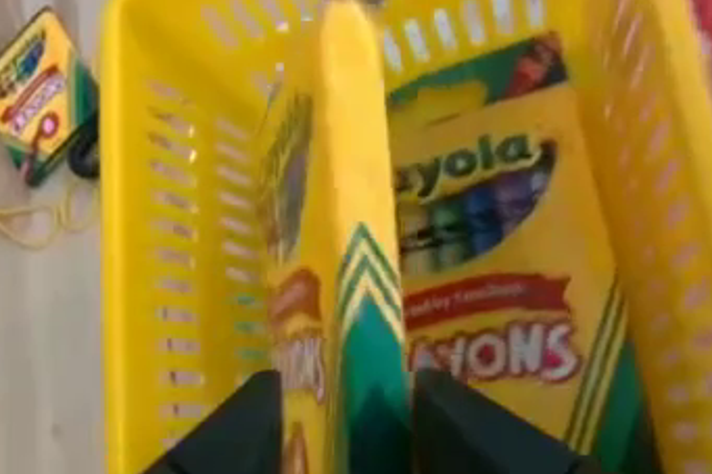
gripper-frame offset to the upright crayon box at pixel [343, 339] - 0.1 inches to the left / 0.5 inches up / 0.1 inches back
